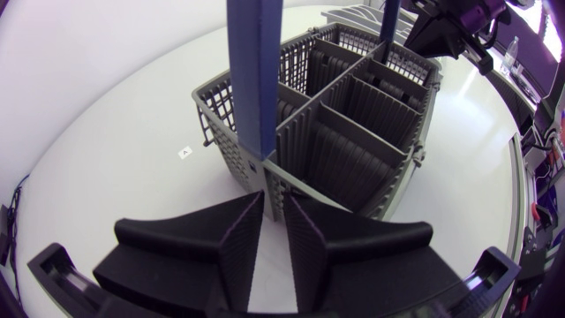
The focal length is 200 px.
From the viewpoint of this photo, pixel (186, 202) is 209 mm away.
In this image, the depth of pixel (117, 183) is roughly 224 mm.
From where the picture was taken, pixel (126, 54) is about 389 mm away.
